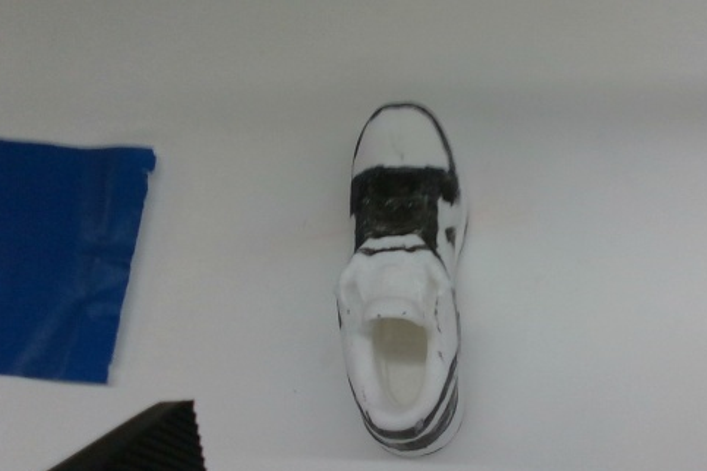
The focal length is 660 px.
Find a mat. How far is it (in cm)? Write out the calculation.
Pixel: (56, 256)
Endpoints: (60, 381), (73, 146)
Size in the image = √((73 - 60)² + (381 - 146)²) = 235 px
True size ≈ 13.1 cm
Depth = focal length · true size / size in the image = 660 · 13.1 / 235 = 36.8 cm
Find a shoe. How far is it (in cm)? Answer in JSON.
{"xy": [404, 278], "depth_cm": 25.8}
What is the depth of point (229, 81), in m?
0.38
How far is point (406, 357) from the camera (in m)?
0.26
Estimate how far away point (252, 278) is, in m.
0.34
